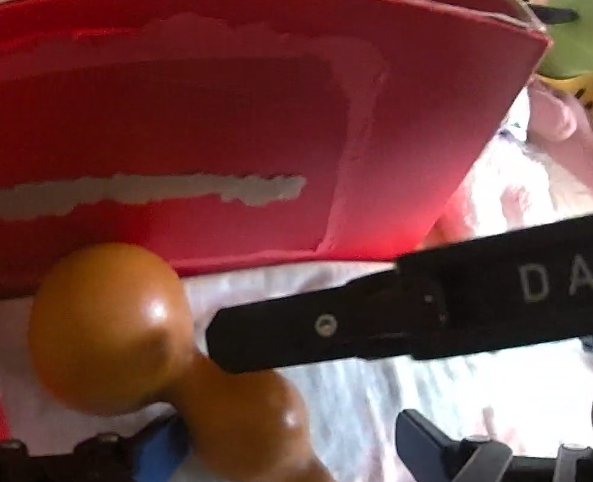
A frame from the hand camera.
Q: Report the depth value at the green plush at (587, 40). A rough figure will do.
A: approximately 21 cm
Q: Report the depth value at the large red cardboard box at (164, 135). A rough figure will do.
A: approximately 12 cm
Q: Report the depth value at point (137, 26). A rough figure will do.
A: approximately 9 cm
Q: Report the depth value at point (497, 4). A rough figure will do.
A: approximately 13 cm
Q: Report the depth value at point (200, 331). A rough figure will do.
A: approximately 17 cm
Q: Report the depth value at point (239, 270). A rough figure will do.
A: approximately 19 cm
